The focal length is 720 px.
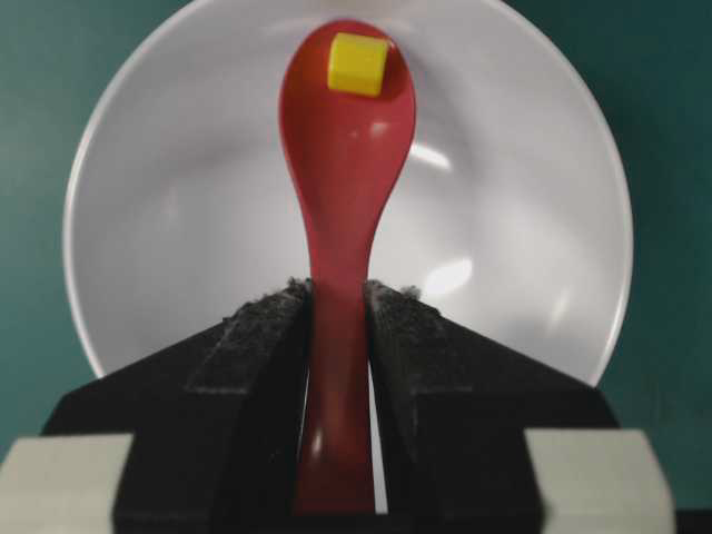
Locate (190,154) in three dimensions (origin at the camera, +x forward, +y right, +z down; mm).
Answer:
(217, -48, -37)

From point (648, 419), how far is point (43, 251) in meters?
0.223

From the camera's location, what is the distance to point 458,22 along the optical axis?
7.49 inches

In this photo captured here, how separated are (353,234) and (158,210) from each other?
80mm

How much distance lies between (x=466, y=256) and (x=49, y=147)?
0.505 ft

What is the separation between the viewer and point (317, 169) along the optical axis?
0.171 meters

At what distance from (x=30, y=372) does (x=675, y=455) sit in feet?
0.764

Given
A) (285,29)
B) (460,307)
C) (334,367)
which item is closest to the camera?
(334,367)

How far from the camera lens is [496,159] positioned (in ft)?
0.709

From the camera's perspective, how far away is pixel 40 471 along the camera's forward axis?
7.6 centimetres

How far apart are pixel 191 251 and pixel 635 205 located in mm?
152

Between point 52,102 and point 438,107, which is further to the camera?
point 52,102

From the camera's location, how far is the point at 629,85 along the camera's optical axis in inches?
9.80

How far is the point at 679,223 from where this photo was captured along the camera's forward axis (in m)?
0.250

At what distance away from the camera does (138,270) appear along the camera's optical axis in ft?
0.720

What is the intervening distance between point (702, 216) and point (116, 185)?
0.634 ft

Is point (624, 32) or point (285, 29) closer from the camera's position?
point (285, 29)

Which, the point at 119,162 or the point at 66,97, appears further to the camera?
the point at 66,97

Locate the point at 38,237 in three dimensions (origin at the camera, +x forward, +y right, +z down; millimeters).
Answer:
(262, -114, -15)

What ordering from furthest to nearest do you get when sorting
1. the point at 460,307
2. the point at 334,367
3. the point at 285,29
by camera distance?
the point at 460,307 > the point at 285,29 > the point at 334,367

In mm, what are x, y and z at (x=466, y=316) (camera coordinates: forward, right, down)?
(233, 37, 13)

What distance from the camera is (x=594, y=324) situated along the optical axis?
19.6 cm

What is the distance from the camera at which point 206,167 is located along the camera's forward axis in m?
0.223
